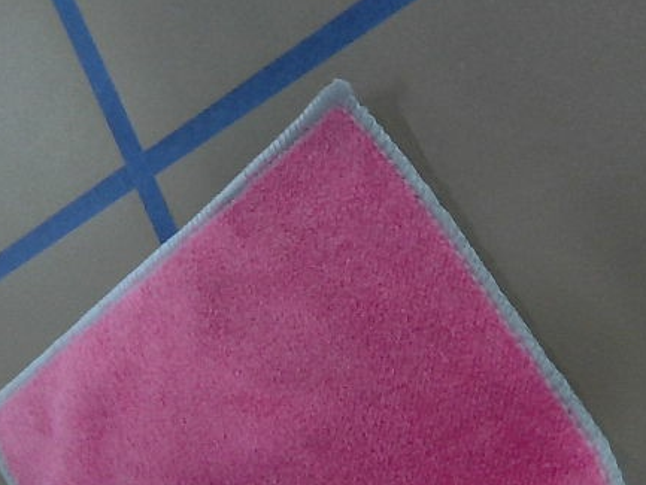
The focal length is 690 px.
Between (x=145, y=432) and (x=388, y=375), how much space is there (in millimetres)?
112

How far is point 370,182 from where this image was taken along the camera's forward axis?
0.732ft

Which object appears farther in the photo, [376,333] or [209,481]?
[209,481]

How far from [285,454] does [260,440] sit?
11mm

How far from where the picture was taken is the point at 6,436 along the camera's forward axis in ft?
1.059

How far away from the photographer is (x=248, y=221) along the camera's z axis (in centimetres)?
24.7

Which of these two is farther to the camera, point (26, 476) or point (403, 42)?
point (26, 476)

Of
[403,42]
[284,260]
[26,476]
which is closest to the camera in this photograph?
[403,42]

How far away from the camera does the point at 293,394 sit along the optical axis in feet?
0.807

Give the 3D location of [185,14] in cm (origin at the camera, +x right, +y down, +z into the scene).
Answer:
(-4.9, -8.3, 25.1)

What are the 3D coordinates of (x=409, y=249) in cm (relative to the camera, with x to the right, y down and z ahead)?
(2.8, 0.2, 21.9)

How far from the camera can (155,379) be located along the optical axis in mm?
276

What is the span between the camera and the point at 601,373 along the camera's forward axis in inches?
7.75

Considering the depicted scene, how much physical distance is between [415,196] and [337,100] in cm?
3.9

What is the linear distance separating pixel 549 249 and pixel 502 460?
6.7cm

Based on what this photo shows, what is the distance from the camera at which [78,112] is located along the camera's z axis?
11.07 inches

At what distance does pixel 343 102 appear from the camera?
218mm

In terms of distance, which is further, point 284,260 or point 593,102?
point 284,260

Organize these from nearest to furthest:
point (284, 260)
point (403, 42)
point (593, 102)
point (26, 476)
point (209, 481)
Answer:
point (593, 102), point (403, 42), point (284, 260), point (209, 481), point (26, 476)

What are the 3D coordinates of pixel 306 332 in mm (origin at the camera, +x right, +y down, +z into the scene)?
(-5, 31, 241)

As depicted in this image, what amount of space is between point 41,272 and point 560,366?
21.6cm

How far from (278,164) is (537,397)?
4.49 inches

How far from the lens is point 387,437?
228 millimetres
